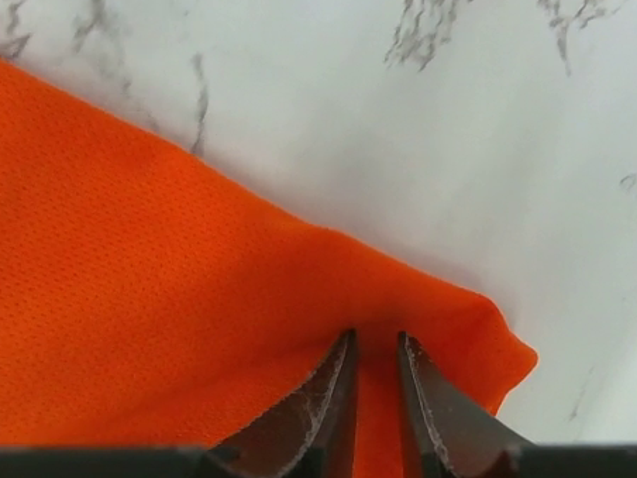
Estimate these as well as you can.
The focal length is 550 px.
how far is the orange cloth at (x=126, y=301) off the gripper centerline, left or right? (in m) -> left: 0.053 metres
